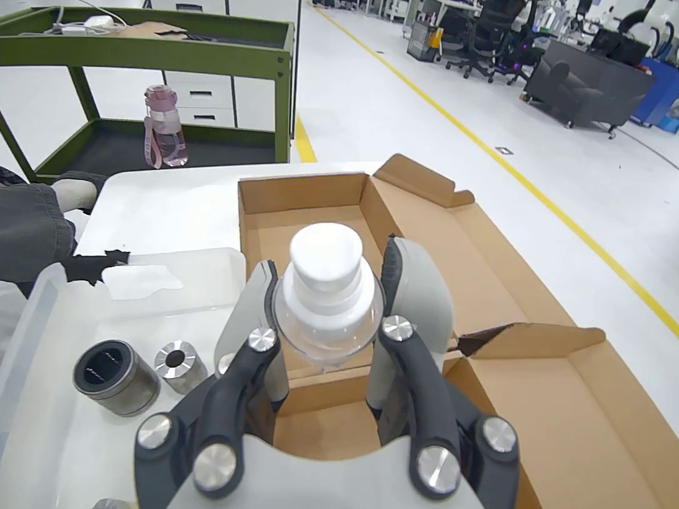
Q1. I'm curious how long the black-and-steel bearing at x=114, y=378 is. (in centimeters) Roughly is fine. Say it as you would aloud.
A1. eight centimetres

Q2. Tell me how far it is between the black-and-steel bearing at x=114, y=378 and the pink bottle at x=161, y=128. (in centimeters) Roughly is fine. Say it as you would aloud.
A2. eighty-two centimetres

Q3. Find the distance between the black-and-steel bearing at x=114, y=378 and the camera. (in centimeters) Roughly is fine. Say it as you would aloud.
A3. twenty-five centimetres

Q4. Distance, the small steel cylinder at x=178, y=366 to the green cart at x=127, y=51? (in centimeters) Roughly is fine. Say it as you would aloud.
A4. sixty-two centimetres

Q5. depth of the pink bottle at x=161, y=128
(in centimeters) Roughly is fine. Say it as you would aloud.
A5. eighty-three centimetres

